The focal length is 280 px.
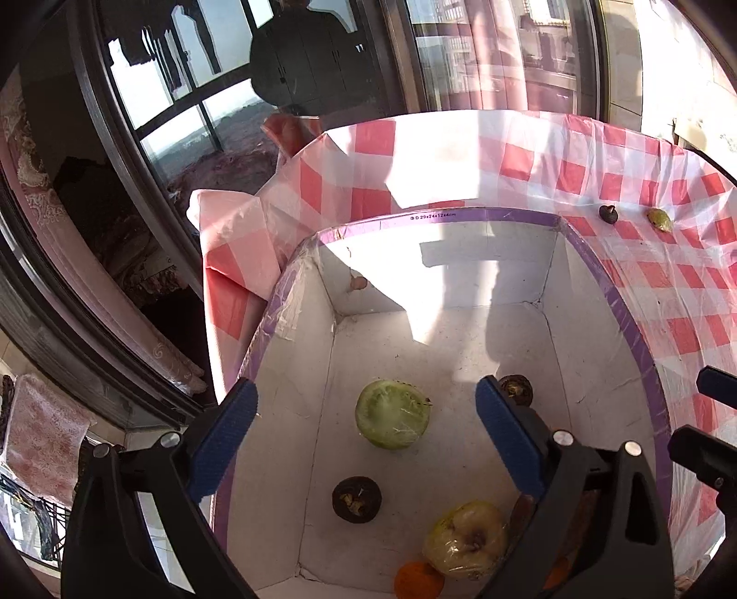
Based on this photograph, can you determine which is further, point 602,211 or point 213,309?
point 602,211

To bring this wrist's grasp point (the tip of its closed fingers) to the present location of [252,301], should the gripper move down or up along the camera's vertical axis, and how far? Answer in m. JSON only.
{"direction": "up", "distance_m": 0.036}

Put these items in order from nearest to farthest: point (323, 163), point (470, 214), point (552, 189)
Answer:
point (470, 214) → point (323, 163) → point (552, 189)

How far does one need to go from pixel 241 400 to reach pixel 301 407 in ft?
0.49

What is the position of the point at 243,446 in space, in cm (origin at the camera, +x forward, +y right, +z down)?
(15.4, -8.0, 9.2)

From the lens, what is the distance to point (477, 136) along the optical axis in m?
0.35

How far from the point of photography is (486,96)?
1.669 feet

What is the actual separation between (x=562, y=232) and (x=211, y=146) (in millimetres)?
2325

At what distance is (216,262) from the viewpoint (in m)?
0.17

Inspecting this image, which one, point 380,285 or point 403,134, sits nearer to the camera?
point 380,285

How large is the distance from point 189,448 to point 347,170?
1.280ft

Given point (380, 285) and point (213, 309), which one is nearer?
point (213, 309)

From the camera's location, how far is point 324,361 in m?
0.29

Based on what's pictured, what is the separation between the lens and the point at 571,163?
0.34 meters

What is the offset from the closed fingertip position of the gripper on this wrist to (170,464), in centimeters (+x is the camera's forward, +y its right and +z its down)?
(-7.9, -5.1, 0.7)

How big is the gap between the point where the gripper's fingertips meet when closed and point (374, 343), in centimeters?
17.3

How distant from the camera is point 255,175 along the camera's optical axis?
1617mm

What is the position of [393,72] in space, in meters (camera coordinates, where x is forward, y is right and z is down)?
(0.329, 0.040, -0.355)

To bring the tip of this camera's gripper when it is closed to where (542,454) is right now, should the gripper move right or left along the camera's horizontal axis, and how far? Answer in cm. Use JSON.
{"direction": "right", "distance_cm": 4.8}

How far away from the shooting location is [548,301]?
10.19 inches

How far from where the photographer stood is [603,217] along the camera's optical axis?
35.2 cm

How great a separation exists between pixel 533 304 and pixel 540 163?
256mm

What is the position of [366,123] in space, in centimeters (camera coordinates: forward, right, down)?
(35.2, -0.1, -25.9)

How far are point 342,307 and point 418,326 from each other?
88mm

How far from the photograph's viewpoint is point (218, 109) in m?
1.56

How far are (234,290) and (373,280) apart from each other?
0.499ft

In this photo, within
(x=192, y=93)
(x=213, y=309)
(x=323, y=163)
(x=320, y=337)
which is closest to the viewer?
(x=213, y=309)
